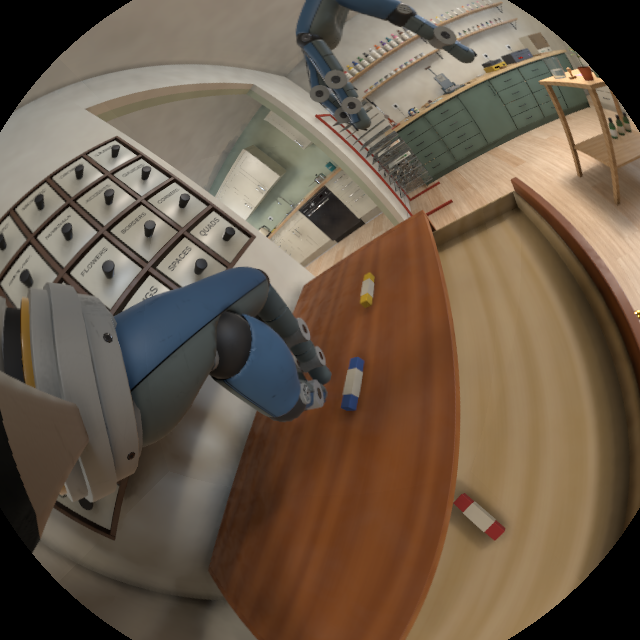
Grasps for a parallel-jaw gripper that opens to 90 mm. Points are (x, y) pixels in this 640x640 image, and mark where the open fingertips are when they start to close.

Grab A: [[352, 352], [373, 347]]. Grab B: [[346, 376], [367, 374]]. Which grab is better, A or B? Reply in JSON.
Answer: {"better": "B", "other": "misses"}

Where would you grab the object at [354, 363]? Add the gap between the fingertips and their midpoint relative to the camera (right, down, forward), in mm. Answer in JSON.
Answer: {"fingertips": [[340, 398], [370, 373]], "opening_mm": 53, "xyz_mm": [45, 85, 274]}

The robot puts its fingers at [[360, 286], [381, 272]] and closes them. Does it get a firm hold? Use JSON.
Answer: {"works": true}

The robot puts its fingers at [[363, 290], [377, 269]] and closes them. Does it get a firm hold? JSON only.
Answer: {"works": false, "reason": "slips"}

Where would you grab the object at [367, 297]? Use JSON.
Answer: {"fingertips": [[357, 297], [382, 286]]}

